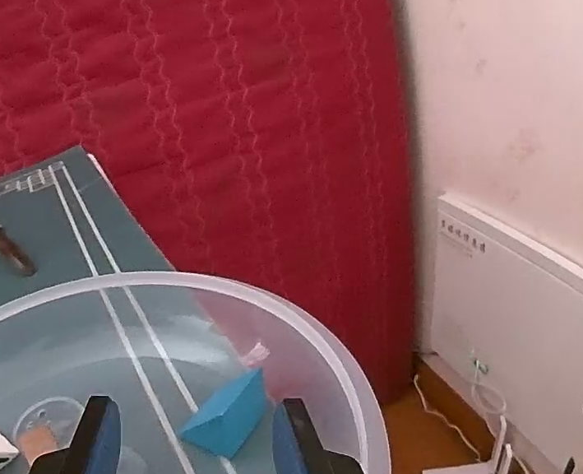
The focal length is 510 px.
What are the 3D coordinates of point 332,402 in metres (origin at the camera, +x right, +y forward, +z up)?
(0.016, 0.180, -0.060)

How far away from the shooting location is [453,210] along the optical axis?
80.0cm

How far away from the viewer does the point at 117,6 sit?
0.536 meters

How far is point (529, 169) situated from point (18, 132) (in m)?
0.659

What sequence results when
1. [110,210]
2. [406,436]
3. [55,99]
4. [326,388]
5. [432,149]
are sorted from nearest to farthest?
1. [326,388]
2. [110,210]
3. [55,99]
4. [432,149]
5. [406,436]

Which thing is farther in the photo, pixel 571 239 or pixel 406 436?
pixel 406 436

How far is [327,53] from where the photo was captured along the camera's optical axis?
692 millimetres

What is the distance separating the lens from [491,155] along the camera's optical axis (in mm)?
697

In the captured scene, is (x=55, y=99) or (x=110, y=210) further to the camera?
(x=55, y=99)

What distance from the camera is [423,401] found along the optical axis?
1050mm

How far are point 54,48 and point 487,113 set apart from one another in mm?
575

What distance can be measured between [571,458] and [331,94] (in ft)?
2.206

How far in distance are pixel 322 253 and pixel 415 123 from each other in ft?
0.886

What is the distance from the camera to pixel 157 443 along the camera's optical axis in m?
0.196

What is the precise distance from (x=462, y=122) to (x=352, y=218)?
0.771ft

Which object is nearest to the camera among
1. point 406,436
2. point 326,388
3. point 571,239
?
point 326,388

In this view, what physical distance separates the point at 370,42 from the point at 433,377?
66.2 centimetres

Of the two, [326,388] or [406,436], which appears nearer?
[326,388]

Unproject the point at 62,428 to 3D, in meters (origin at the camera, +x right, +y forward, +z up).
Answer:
(-0.100, 0.199, -0.086)

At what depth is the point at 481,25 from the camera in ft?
2.027

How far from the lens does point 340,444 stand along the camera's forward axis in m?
0.167

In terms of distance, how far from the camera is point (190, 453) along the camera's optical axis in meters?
0.191

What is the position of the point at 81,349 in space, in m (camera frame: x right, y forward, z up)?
(-0.106, 0.239, -0.057)
